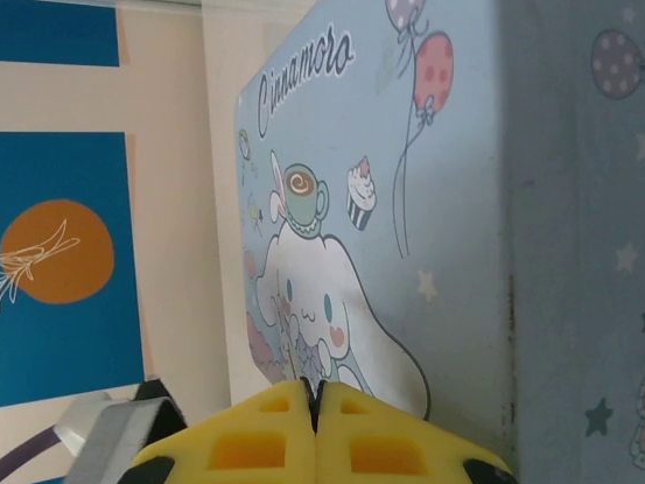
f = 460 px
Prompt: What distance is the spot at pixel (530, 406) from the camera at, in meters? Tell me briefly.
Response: In this image, the depth of the spot at pixel (530, 406) is roughly 0.075 m.

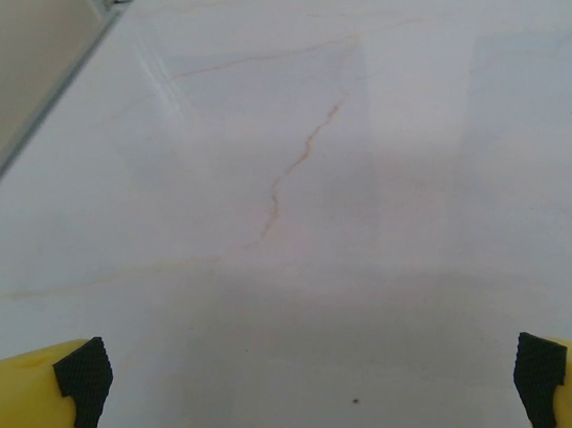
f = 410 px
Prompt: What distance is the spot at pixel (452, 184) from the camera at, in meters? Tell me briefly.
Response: In this image, the depth of the spot at pixel (452, 184) is roughly 0.187 m.

